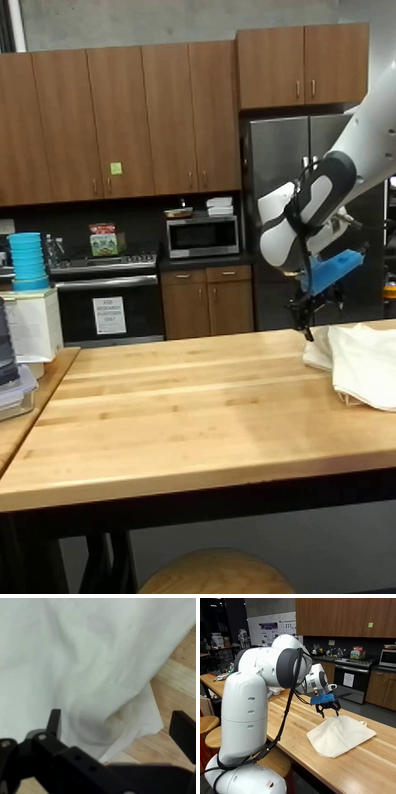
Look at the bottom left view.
Under 100 millimetres from the camera, the cloth at (19, 668)? (yes/no)
Answer:
No.
Which one is more in the foreground, pixel (63, 683) or pixel (17, 679)?
Answer:
pixel (63, 683)
Report the point-to-point distance between the cloth at (19, 668) and pixel (35, 626). Use millimeters. No need to be exact. Digits only.
Answer:
57
Find the depth of pixel (35, 626). Use millimeters. No need to be exact. Digits only.
Answer:
226
What's the extra depth of pixel (179, 700) beyond pixel (72, 719)? Use millimeters. No need to be exact. Digits only.
Answer:
40
Looking at this photo, what's the depth of pixel (159, 631)? Use millimeters. No need to be exact. Digits only.
Answer:
150
Say the depth of pixel (72, 697). Use millimeters. No need to be exact. Digits only.
Answer:
197
If you measured straight from pixel (72, 697) to pixel (17, 679) with a ruler, what would you get? Use millimeters. No need to be exact. Digits only.
Answer:
99
